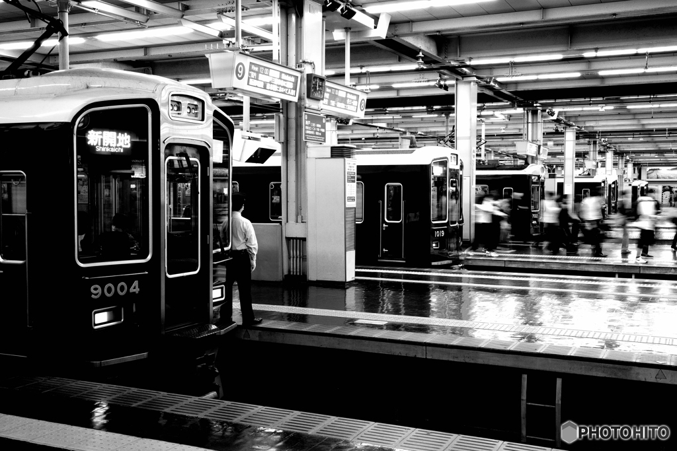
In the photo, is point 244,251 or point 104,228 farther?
point 244,251

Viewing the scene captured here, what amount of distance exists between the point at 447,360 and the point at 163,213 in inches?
135

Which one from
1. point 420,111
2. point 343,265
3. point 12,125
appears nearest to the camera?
point 12,125

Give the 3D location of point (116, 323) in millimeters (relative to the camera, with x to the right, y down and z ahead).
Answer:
(-2221, 980, 6633)

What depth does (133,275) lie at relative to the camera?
675 cm

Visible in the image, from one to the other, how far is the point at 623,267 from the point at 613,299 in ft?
18.2

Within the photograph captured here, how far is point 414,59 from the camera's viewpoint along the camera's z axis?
18.2 m

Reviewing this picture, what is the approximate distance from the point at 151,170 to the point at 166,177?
28 centimetres

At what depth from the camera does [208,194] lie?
7.61 metres

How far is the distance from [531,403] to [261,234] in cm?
673

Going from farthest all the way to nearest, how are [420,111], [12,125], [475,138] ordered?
[420,111]
[475,138]
[12,125]

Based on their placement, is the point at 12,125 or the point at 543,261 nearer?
the point at 12,125

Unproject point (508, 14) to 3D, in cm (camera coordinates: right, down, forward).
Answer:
(379, -469, 1473)

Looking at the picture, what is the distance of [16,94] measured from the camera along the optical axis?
7016 mm

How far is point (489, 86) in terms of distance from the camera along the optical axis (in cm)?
2202

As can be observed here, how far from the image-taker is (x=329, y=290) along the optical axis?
11586mm

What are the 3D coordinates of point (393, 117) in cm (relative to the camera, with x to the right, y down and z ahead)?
(251, -499, 3050)

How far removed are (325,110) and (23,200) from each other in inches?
267

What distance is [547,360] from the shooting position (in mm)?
6734

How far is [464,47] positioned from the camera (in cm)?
1781

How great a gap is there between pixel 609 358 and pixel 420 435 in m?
2.35

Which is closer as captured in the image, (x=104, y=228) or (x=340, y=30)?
(x=104, y=228)

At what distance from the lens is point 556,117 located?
93.4 ft
